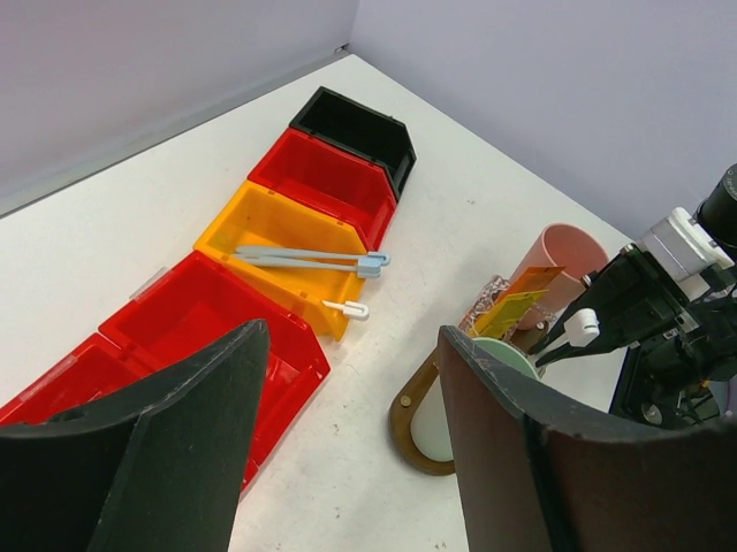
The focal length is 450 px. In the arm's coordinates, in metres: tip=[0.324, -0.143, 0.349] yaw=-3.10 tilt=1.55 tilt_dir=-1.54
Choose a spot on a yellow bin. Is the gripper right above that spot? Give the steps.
Yellow bin: at (259, 217)
Spot straight below the gripper: (260, 518)
Gap right in the image ≈ -0.055 m
Gap up in the image ≈ 0.326 m
Image right, in the arm's axes = (cos(yaw), sin(yaw)) = (cos(-3.10), sin(-3.10)) = (-0.999, -0.042)
Image up, in the arm's axes = (-sin(yaw), cos(yaw)) = (0.042, -0.999)
Move = gap right × image right + gap up × image up = -0.055 × (-0.999, -0.042) + 0.326 × (0.042, -0.999) = (0.069, -0.323) m
New position = tip + move = (0.324, -0.143) + (0.069, -0.323) = (0.393, -0.466) m
Distance to move = √(0.069² + (-0.323)²) = 0.330 m
Lined up (within 0.02 m)? 0.330 ≥ 0.02, so no
